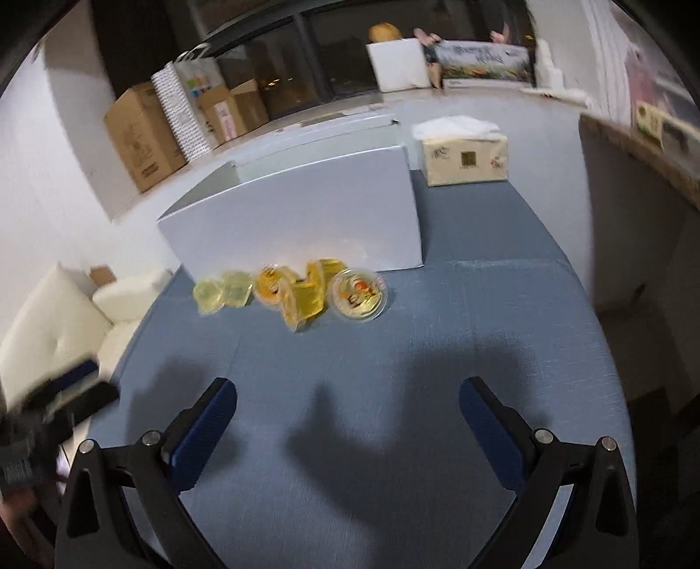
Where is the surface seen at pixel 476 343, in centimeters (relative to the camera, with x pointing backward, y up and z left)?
(-18.2, -3.0, -9.8)

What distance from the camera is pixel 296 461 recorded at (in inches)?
6.16

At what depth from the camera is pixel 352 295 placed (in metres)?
0.217

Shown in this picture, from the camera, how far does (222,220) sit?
23.7 centimetres

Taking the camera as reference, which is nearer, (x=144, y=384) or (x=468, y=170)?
(x=144, y=384)

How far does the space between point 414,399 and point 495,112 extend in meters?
0.531

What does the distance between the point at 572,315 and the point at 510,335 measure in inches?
2.66

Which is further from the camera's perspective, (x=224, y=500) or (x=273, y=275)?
(x=273, y=275)

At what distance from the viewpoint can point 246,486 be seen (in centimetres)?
14.8

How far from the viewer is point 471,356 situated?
17.6 centimetres

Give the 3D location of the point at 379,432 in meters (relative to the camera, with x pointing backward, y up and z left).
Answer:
(-0.158, -0.084, -0.022)

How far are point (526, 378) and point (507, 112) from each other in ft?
1.660

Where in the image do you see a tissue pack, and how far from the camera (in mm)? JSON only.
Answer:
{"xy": [464, 158], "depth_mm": 321}

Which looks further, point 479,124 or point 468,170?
point 468,170

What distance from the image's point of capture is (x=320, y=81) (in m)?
0.754

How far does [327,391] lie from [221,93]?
940 mm

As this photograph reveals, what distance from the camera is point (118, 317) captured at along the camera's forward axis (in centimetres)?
90.6

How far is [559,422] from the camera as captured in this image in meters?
0.120
